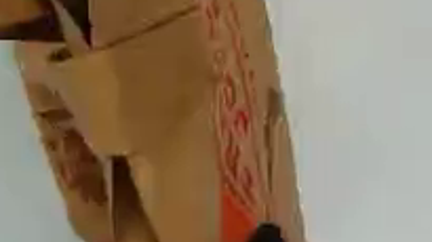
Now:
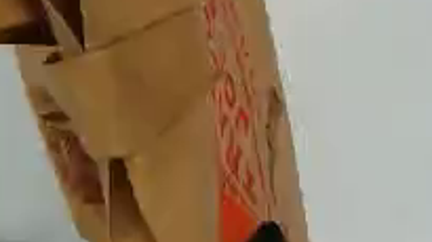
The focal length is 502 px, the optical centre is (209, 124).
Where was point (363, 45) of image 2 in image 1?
[383, 131]
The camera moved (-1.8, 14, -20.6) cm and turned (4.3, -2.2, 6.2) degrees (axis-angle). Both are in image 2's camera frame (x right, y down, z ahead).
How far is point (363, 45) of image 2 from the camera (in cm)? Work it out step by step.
Match in image 1: (383, 131)
Lens distortion: small
Without the rotation = (383, 131) rotated by (-4.3, 2.2, -6.2) degrees = (407, 149)
Shift in y = 149 − 45 = 104 px
Pixels from centre = 149 − 124 = 25 px
Depth = (focal length × move down − pixels from centre × move ahead) ÷ shift = (502 × 14 − 25 × (-20.6)) ÷ 104 = (7028 − (-515)) ÷ 104 = 7543 ÷ 104 = 72.5 cm
